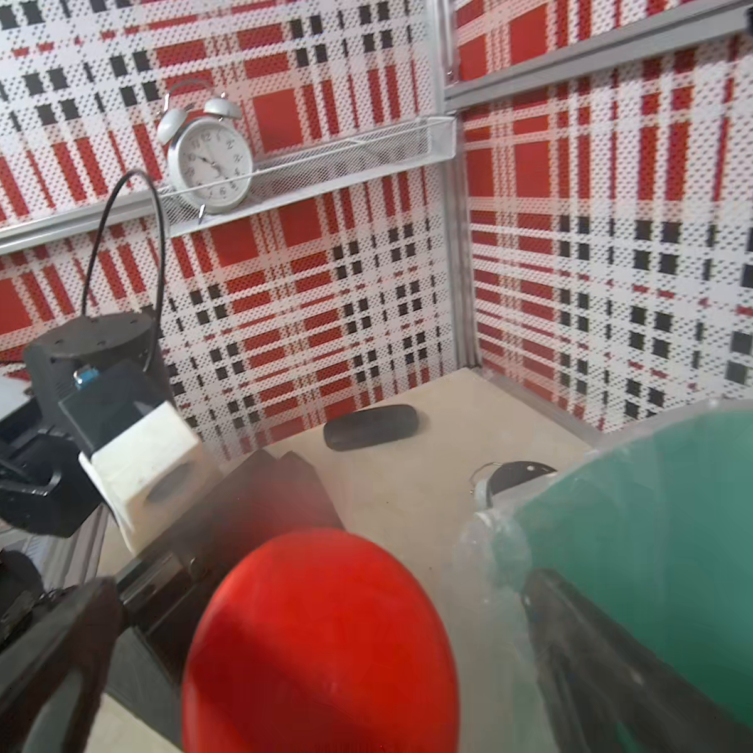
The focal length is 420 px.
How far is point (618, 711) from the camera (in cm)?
6.9
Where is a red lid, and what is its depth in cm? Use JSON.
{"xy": [317, 645], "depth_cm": 9.0}
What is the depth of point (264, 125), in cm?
65.5
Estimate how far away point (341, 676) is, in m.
0.087
